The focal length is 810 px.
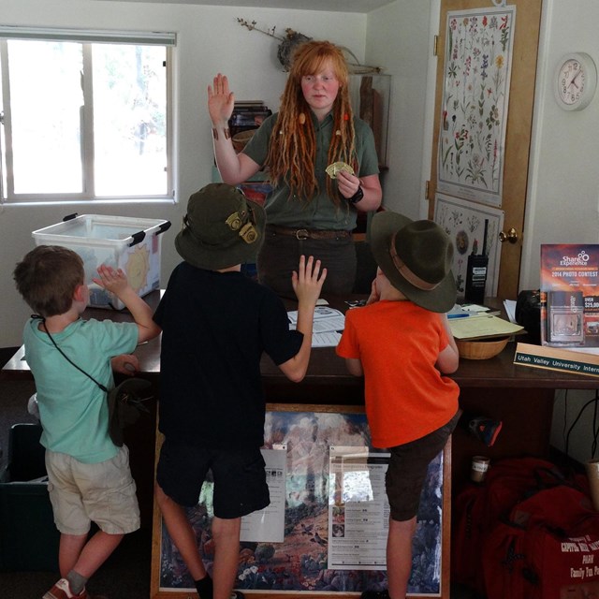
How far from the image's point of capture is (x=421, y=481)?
7.20 feet

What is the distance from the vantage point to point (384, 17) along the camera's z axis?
478cm

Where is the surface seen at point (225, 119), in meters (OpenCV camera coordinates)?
(-0.26, -0.62, 2.81)

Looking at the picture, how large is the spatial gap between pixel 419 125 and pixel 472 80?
1.87 feet

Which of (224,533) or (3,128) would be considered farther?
(3,128)

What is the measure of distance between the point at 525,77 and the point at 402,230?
1698 millimetres

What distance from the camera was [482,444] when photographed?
2646 millimetres

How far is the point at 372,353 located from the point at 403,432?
0.22 meters

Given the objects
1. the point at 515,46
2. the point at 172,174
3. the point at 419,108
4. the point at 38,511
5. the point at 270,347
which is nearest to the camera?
the point at 270,347

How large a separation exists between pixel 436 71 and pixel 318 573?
264cm

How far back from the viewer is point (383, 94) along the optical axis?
15.5 ft

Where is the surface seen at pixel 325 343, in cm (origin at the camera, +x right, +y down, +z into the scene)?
(8, 13, 238)

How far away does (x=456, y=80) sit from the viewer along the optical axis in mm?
3910

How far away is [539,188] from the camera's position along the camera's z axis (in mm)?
3332

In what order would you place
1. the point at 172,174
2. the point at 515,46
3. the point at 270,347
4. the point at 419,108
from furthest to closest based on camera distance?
the point at 172,174 → the point at 419,108 → the point at 515,46 → the point at 270,347

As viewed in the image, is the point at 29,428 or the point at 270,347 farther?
the point at 29,428

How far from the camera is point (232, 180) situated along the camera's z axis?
9.29 ft

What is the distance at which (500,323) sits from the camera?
2.46 metres

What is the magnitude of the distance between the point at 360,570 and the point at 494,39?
7.67 feet

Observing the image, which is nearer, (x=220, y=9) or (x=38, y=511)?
(x=38, y=511)

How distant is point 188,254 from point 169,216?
127 inches

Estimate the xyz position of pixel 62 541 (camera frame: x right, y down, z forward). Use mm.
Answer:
(-661, 674, 2266)

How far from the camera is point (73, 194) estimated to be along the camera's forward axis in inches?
197
